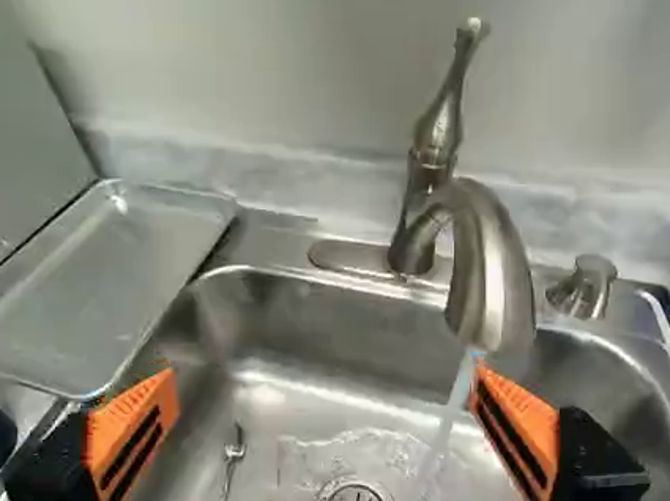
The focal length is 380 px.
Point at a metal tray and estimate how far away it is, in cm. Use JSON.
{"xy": [57, 322], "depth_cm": 43.2}
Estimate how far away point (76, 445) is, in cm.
12.3
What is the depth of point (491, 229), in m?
0.225
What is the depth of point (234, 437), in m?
0.551
